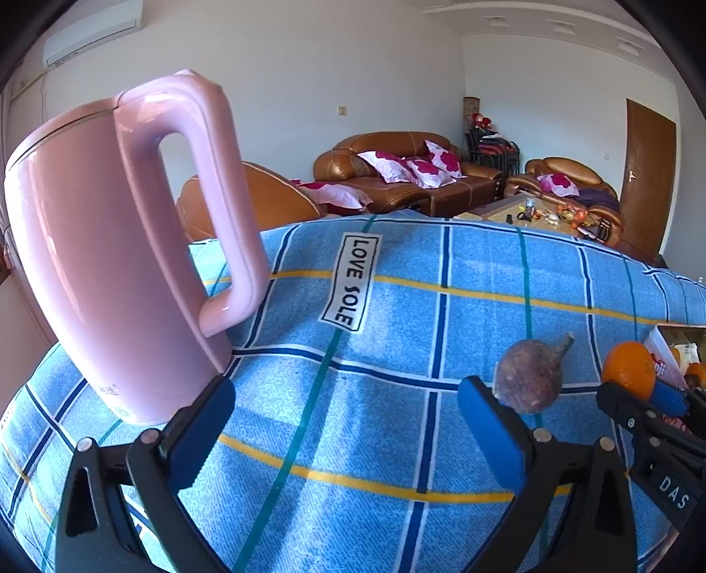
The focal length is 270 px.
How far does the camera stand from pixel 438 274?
0.219m

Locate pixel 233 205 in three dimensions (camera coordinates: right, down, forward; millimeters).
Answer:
(-58, -50, 125)

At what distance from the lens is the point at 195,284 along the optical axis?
16.5 centimetres

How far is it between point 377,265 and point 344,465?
16.0cm

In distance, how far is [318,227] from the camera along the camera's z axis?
0.878ft

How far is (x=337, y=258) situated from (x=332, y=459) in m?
0.166

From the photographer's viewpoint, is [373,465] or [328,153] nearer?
[373,465]

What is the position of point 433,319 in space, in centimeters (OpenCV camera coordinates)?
(6.8, 1.4, 20.1)

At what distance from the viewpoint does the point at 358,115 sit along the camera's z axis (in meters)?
2.208

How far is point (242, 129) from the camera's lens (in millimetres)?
1659

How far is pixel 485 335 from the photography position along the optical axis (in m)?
0.189

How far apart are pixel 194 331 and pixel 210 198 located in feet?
0.305

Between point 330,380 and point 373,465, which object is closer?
point 373,465

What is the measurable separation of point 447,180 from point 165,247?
8.364ft

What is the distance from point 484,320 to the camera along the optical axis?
0.637 ft

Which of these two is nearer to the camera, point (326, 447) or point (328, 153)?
point (326, 447)

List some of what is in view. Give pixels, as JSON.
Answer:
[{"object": "pink kettle", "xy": [110, 247]}]

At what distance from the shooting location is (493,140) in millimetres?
2731
